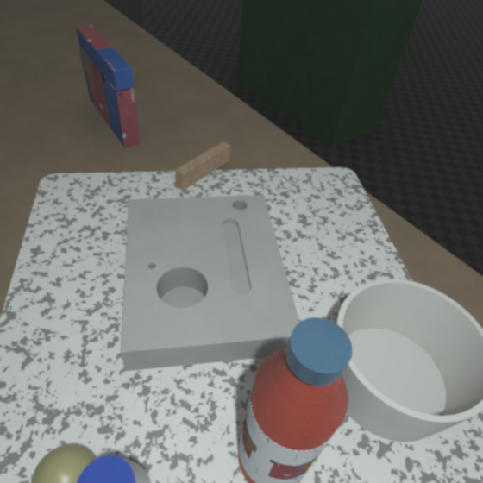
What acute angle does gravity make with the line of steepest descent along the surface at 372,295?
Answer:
about 6 deg
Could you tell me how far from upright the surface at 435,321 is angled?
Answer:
about 7 deg
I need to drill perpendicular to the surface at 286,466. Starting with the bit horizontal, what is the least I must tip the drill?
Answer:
about 0 deg
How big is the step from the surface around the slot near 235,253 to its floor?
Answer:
about 5 millimeters
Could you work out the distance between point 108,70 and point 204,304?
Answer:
about 342 millimeters
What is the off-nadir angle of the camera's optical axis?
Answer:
about 44 deg
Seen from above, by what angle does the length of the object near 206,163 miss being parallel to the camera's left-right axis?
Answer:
about 51 deg
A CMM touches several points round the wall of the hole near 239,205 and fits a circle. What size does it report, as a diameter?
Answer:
about 17 millimeters
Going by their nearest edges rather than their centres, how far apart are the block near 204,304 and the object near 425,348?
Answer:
about 25 millimeters
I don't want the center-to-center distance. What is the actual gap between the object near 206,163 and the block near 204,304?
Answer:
about 51 millimeters
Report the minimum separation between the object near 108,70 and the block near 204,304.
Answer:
about 153 millimeters
